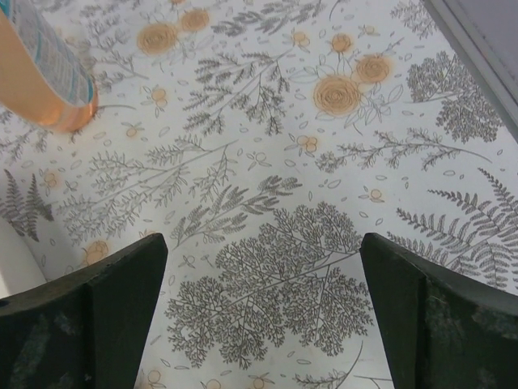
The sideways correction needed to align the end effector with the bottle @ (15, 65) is 0.16 meters to the left.
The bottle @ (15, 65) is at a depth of 0.23 meters.
